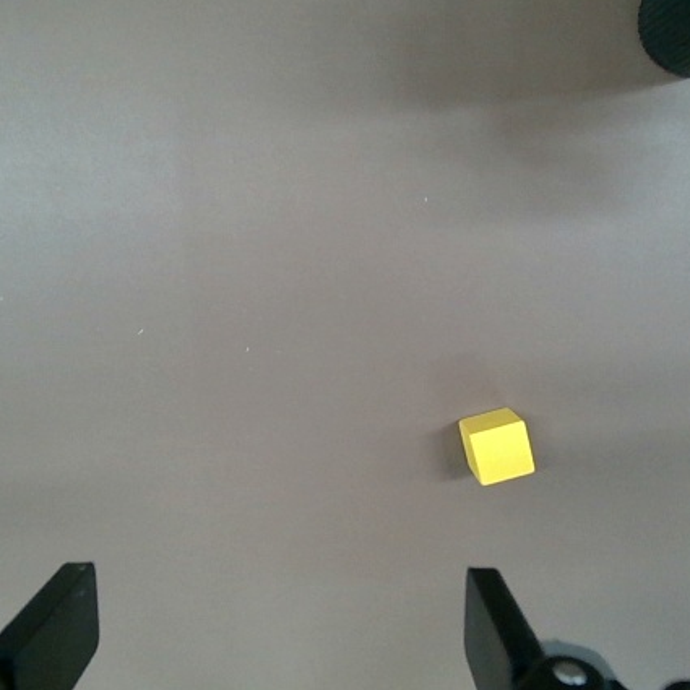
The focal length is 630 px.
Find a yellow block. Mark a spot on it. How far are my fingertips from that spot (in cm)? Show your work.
Where the fingertips would meet: pixel (287, 583), depth ≈ 16.4 cm
Yellow block: pixel (495, 447), depth ≈ 54.1 cm
Forward = object depth − fingertip depth = 54.1 − 16.4 = 37.7 cm
Right of the fingertips ≈ 15.5 cm
Down from the fingertips ≈ 2.0 cm
Straight-line distance = √(forward² + right² + down²) = √(37.7² + 15.5² + 2.0²) = 40.8 cm
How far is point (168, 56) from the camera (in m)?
0.54
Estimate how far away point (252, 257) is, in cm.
56.5
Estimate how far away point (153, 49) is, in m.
0.54
